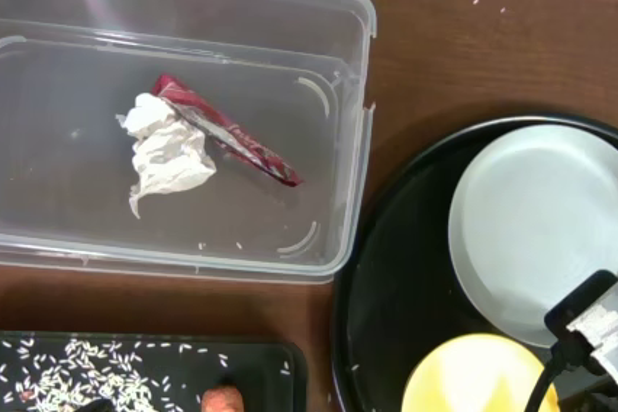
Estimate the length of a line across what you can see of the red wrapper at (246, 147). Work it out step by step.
Actual size ≈ 13.2 cm
Opposite edges: (156, 80), (296, 185)
Size in pixels = √((296 - 156)² + (185 - 80)²) = 175 px
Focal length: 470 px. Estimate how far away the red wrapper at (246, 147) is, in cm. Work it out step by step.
Distance from the camera = focal length × actual size / size in pixels = 470 × 13.2 / 175 = 35.5 cm
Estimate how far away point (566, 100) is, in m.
0.429
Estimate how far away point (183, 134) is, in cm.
34.8
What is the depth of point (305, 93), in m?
0.396
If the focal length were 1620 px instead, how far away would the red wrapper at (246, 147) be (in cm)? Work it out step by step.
Distance from the camera = focal length × actual size / size in pixels = 1620 × 13.2 / 175 = 122.2 cm
